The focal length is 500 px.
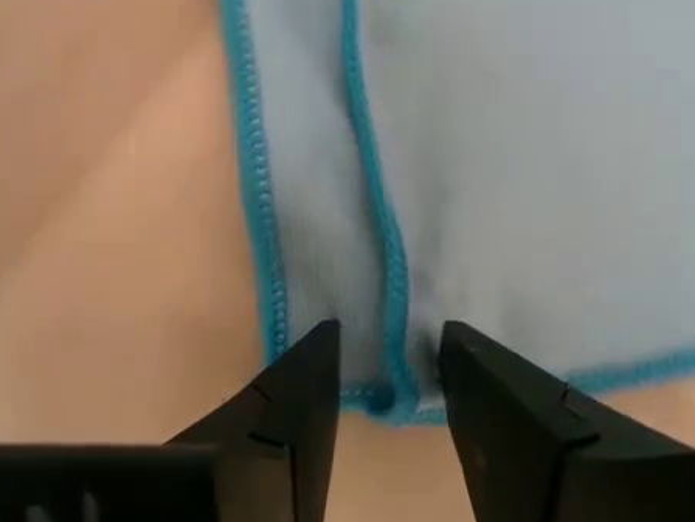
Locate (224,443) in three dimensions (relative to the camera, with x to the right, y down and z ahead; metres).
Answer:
(-0.015, 0.022, 0.060)

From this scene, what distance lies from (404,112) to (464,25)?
0.03m

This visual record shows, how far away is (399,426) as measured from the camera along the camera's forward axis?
115 mm

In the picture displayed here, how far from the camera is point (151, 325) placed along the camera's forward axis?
0.338ft

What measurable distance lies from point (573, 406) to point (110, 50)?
108mm

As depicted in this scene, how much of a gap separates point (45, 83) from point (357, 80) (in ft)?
0.21

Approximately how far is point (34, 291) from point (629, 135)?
14.0 centimetres

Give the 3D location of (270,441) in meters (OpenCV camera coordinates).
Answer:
(-0.009, 0.022, 0.061)

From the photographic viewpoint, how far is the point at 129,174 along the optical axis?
0.10 m

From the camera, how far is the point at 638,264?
124mm

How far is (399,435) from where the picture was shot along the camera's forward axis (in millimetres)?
114

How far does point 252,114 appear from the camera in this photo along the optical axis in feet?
0.36

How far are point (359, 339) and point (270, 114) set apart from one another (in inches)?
2.11

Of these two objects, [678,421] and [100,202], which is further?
[678,421]

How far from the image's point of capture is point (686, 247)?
127mm

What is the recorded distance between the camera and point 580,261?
122 mm

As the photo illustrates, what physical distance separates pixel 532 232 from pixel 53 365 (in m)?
0.11

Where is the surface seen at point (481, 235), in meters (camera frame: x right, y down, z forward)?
(0.031, -0.006, 0.118)

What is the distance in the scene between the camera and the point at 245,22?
11.0 centimetres

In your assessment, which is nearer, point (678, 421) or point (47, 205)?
point (47, 205)
